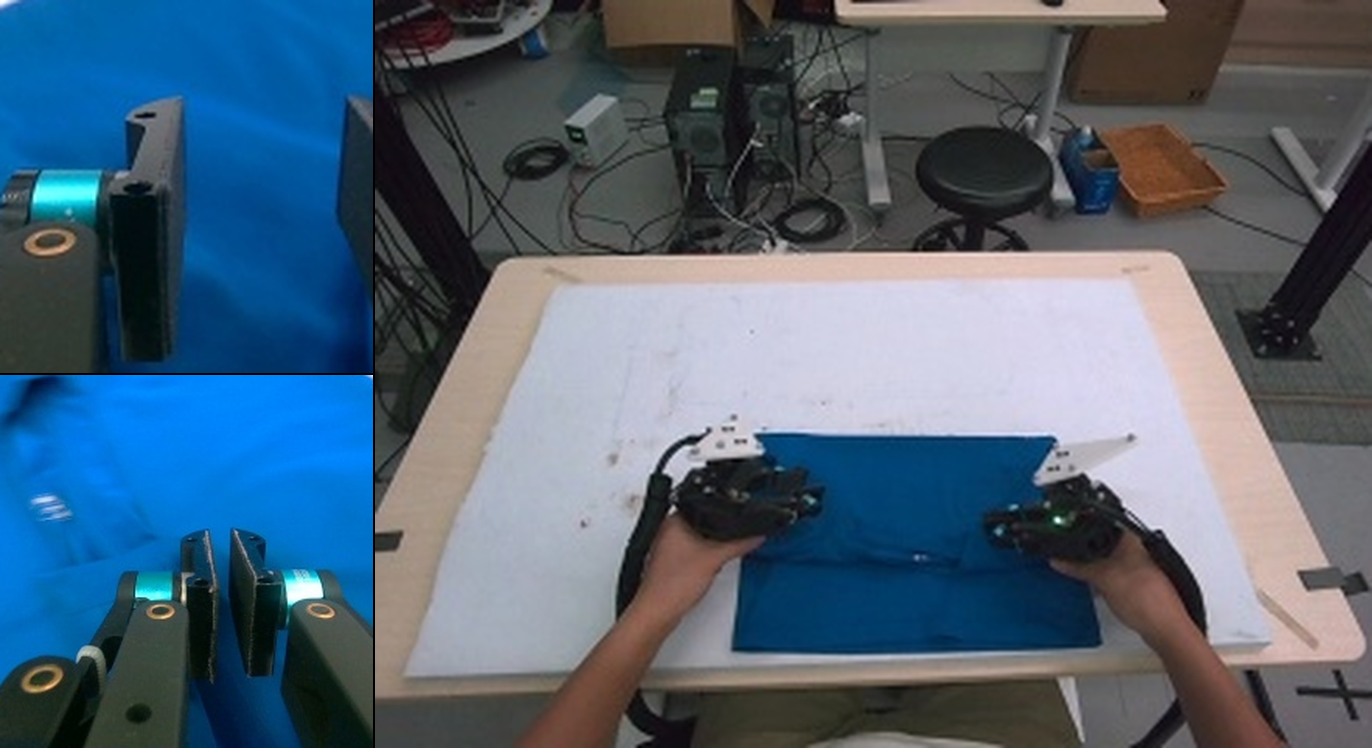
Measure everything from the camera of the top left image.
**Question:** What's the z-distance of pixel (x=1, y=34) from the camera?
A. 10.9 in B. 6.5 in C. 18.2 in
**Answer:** B

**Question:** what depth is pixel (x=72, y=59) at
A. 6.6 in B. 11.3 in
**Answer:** A

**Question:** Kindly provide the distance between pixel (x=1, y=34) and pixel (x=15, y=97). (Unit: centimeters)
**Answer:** 2.1 cm

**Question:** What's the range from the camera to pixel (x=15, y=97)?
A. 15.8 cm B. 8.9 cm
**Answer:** A

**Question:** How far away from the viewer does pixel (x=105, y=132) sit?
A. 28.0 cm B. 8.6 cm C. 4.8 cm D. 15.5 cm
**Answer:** D

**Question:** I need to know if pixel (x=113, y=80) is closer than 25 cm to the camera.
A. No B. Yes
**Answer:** B

